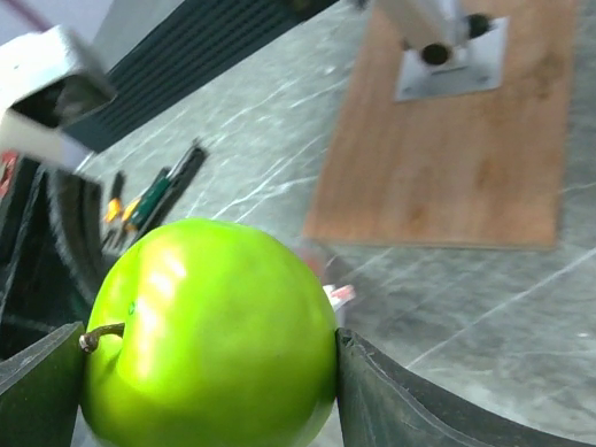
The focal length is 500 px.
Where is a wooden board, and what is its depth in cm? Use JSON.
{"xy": [444, 167], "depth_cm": 46.6}
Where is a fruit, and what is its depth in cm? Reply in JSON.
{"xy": [208, 397], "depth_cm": 12.0}
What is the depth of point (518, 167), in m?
0.431
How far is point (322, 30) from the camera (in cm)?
68.0
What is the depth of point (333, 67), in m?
0.632
